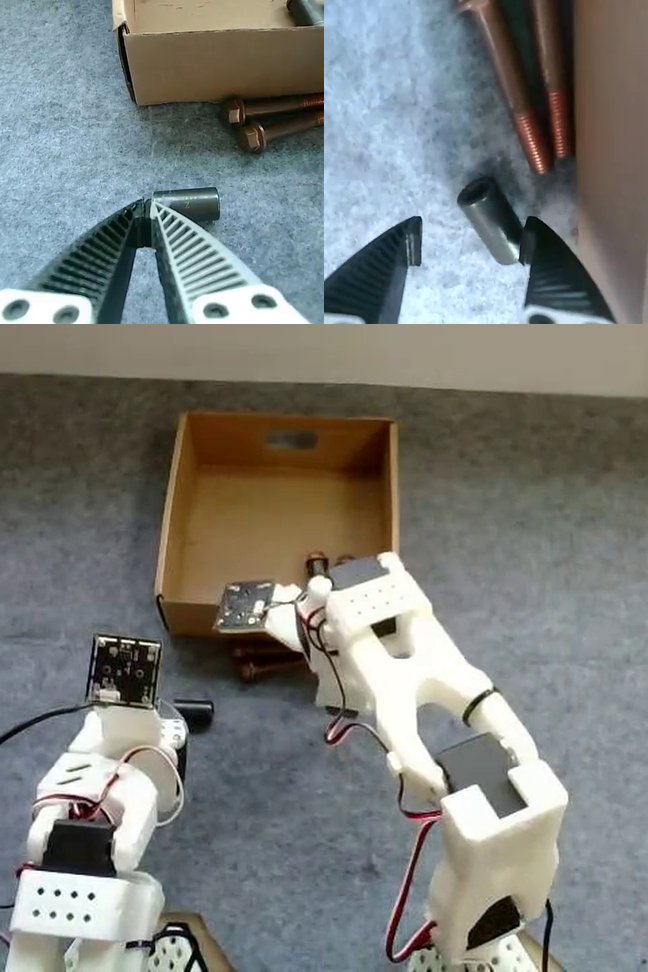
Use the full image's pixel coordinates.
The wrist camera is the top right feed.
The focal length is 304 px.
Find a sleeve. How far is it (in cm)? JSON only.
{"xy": [489, 219], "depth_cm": 11.9}
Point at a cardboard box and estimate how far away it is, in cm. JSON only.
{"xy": [616, 135], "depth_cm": 7.2}
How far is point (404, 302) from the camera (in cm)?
16.6
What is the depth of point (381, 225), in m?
0.144
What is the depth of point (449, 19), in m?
0.103
